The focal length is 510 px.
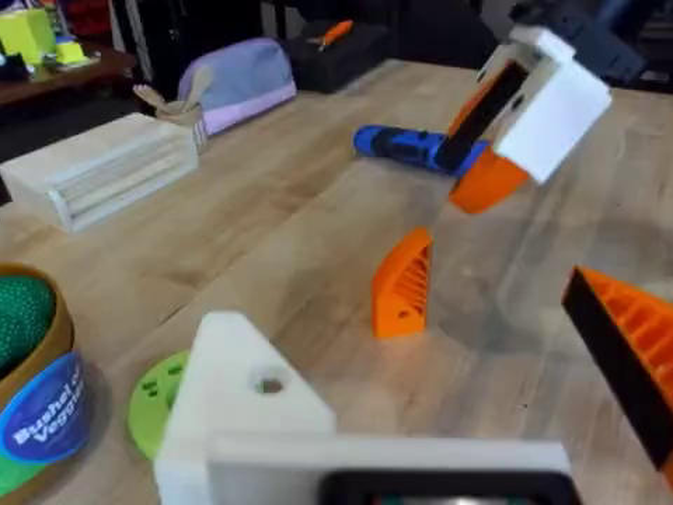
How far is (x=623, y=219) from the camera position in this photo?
523 mm

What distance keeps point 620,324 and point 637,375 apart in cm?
1.5

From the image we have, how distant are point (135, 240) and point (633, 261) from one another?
18.96 inches

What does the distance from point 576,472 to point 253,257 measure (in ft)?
1.049

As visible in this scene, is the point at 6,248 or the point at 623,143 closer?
the point at 6,248

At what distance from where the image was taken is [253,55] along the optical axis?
754 mm

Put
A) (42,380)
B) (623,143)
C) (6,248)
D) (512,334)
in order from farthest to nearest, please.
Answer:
(623,143)
(6,248)
(512,334)
(42,380)

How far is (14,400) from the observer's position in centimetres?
25.6

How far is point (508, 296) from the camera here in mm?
434

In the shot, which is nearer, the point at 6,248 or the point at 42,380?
the point at 42,380

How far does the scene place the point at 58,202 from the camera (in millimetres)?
521

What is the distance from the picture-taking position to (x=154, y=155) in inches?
24.14

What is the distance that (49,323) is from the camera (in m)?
0.302

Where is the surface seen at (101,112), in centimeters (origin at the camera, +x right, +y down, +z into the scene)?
(-109.3, -64.9, 237.8)

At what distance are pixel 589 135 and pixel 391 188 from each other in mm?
302

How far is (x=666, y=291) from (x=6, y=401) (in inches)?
18.95

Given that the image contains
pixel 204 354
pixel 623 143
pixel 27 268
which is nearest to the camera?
pixel 204 354

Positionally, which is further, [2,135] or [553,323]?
[2,135]

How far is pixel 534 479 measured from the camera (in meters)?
0.079

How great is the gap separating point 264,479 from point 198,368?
0.034 metres

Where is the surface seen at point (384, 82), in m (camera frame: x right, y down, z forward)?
(0.084, -0.296, 0.892)

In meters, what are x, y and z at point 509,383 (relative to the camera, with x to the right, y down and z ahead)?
(0.123, 0.093, 0.362)

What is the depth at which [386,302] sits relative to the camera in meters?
0.378
